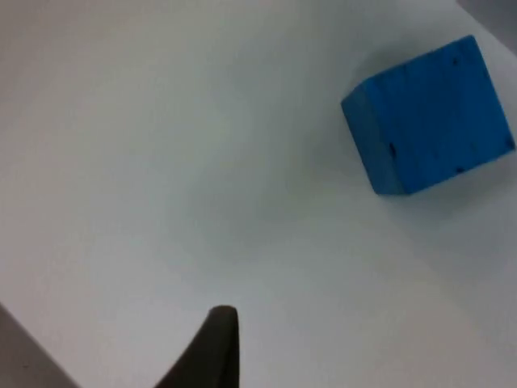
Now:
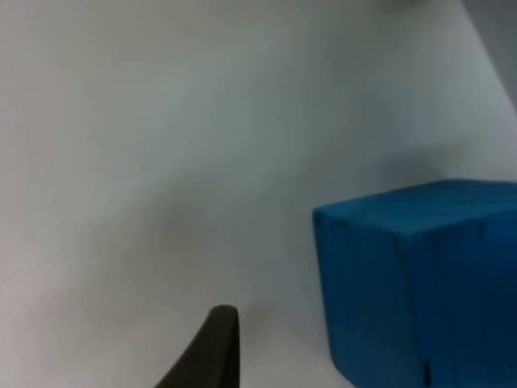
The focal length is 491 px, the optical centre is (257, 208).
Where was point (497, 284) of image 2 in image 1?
[418, 98]
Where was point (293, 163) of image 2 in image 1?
[318, 80]
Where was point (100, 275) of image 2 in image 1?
[226, 161]
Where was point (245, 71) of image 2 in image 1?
[279, 36]
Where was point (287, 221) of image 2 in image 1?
[322, 114]
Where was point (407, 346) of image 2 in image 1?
[377, 142]
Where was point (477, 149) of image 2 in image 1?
[442, 43]
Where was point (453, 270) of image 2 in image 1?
[389, 95]
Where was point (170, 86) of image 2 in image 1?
[241, 55]
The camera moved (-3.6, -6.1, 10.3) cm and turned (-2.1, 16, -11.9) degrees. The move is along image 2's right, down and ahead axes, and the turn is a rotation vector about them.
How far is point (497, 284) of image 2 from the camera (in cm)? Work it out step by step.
Same point in image 1: (418, 98)
Lens distortion: small
Without the rotation = (418, 98) rotated by (2.1, -16, 11.9) degrees = (297, 106)
Parallax in x = 297 - 497 = -200 px
Pixels from centre = 297 - 257 = 40 px
Depth = (focal length × move right - pixels from centre × move ahead) / parallax = (491 × (-3.6) - 40 × 10.3) / (-200) = (-1767.6 - 412) / (-200) = -2179.6 / (-200) = 10.9 cm
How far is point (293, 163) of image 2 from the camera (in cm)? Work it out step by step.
Same point in image 1: (318, 80)
Lens distortion: small
Without the rotation = (318, 80) rotated by (2.1, -16, 11.9) degrees = (208, 62)
Parallax in y = 62 - 163 = -101 px
Pixels from centre = 62 - 208 = -146 px
Depth = (focal length × move down - pixels from centre × move ahead) / parallax = (491 × (-6.1) - (-146) × 10.3) / (-101) = (-2995.1 - (-1503.8)) / (-101) = -1491.3 / (-101) = 14.8 cm
